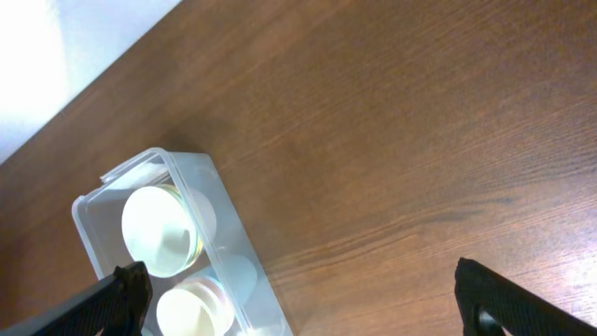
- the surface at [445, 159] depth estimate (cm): 32.8
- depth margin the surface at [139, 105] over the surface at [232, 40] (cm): 6.9
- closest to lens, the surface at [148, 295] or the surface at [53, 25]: surface at [148, 295]
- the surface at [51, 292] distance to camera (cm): 60.2
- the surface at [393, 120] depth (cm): 34.4
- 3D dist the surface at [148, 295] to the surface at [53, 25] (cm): 44.1
